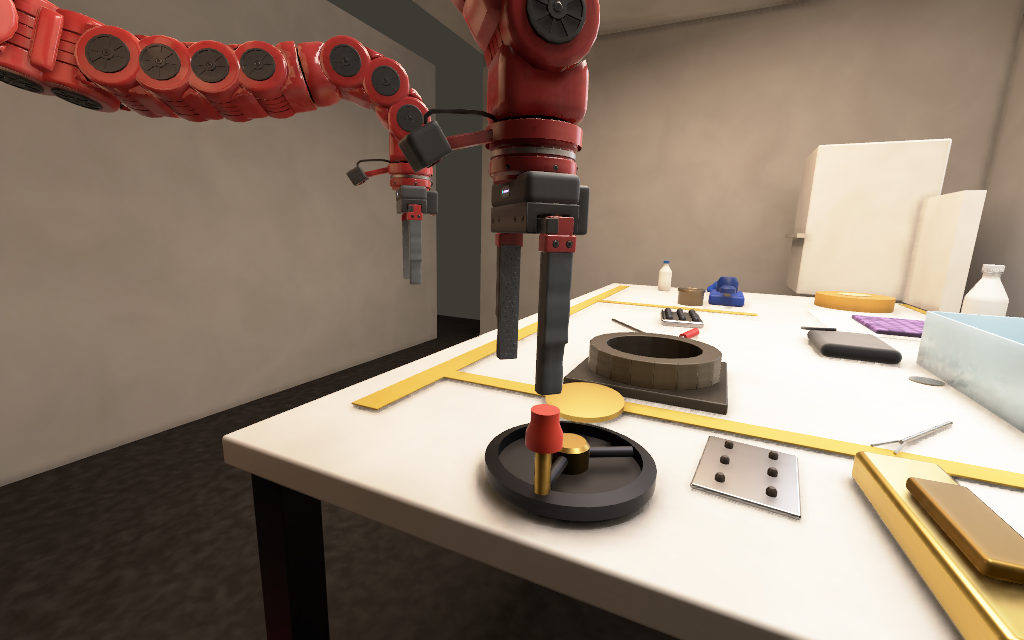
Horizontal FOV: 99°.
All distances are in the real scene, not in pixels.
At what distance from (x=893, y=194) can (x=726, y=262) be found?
1067 millimetres

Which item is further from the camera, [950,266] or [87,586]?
[950,266]

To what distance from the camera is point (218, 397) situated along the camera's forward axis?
2.390 m

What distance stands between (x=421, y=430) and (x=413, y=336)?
3389 millimetres

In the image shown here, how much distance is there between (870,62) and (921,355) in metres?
2.497

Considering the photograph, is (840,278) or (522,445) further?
(840,278)

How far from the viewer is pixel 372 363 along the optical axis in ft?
11.006

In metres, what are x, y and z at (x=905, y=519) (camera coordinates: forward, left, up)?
(0.373, -0.335, -0.170)

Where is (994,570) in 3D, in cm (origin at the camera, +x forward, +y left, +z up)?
(29.8, -32.8, -17.0)

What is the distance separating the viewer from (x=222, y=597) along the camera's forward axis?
120.3 cm

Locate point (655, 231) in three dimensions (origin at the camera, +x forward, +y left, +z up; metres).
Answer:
(3.164, -1.036, 0.639)

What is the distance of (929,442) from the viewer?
1.930 feet

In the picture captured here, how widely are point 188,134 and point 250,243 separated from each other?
0.586 meters

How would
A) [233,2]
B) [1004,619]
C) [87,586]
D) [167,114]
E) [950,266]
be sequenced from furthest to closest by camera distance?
1. [233,2]
2. [950,266]
3. [87,586]
4. [167,114]
5. [1004,619]

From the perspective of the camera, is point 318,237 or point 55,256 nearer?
point 55,256

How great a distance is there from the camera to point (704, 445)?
56.3cm

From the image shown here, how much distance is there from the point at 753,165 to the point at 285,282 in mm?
3056

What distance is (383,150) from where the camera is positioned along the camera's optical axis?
3314 mm

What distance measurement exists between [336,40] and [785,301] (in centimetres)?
198.6

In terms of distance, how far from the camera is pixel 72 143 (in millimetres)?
1757

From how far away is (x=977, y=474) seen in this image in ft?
1.632

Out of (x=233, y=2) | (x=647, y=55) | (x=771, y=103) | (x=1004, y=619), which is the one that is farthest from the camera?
(x=647, y=55)

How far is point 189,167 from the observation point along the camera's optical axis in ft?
7.034
